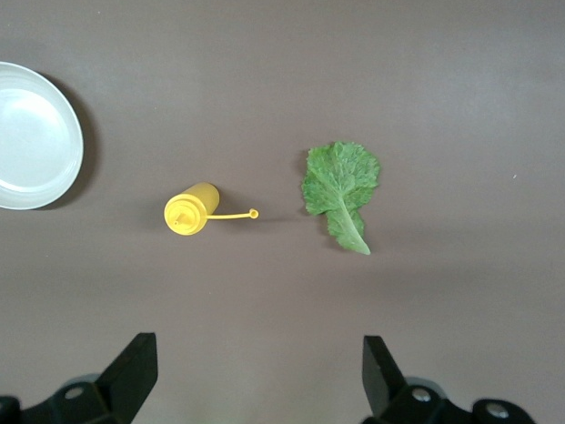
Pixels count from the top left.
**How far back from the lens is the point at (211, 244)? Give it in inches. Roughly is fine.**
Roughly 22 inches.

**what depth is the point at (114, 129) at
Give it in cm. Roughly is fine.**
51 centimeters.

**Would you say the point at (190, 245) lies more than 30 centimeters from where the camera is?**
yes

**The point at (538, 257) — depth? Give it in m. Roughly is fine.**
Somewhere near 0.57 meters.

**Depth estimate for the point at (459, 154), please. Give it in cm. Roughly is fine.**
Estimated at 53 centimeters.

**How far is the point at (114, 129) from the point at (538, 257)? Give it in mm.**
Best guess: 696 millimeters.

